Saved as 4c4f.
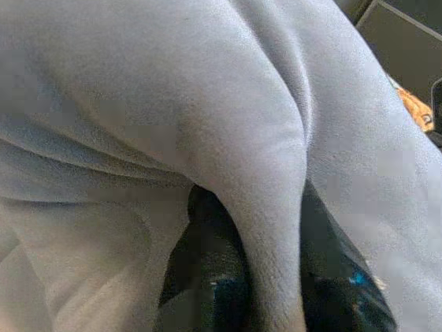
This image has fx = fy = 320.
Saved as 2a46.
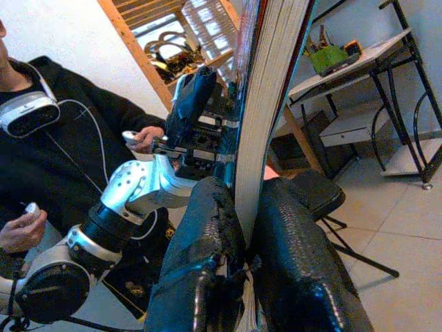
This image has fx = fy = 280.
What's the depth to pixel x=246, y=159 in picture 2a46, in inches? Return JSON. {"estimate_in": 2.7}
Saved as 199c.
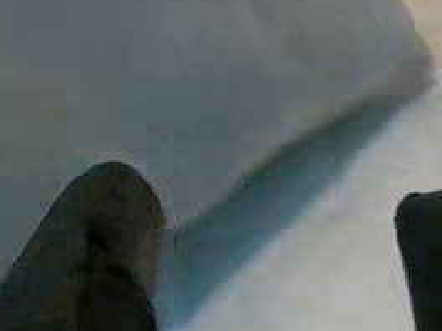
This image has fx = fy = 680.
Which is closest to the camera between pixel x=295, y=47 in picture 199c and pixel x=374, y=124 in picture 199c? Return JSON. {"estimate": "pixel x=295, y=47 in picture 199c"}
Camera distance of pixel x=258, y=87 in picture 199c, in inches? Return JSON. {"estimate_in": 12.6}
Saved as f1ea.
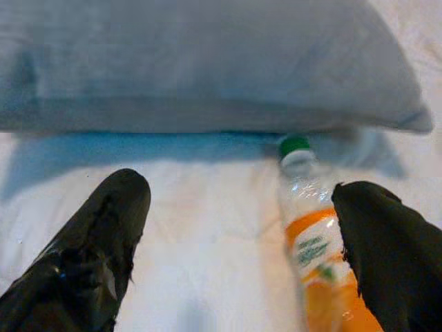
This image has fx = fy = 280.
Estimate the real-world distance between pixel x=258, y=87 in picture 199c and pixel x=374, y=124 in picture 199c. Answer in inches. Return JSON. {"estimate_in": 4.6}
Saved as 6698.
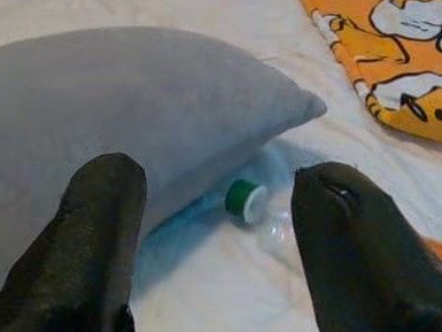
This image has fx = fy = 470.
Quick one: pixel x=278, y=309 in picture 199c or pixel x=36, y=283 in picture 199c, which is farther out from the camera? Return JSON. {"estimate": "pixel x=278, y=309 in picture 199c"}
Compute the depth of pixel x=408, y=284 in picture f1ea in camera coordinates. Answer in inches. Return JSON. {"estimate_in": 2.5}
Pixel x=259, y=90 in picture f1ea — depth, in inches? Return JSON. {"estimate_in": 8.6}
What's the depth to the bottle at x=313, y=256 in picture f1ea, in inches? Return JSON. {"estimate_in": 7.6}
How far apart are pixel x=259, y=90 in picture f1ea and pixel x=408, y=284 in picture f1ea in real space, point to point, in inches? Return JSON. {"estimate_in": 7.0}
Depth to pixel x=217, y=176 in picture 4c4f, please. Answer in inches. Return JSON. {"estimate_in": 2.5}
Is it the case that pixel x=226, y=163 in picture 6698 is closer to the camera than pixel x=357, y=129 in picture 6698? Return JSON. {"estimate": true}
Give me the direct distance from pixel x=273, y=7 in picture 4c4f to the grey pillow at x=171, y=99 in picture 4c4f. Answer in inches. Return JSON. {"estimate_in": 1.7}
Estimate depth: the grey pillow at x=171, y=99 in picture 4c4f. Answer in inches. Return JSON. {"estimate_in": 2.5}
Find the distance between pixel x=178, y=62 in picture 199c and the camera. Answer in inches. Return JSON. {"estimate_in": 11.1}
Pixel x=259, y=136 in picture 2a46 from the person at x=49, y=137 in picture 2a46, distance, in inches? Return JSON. {"estimate_in": 28.8}
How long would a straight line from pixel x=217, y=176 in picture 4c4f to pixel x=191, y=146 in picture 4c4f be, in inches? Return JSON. {"estimate_in": 0.3}
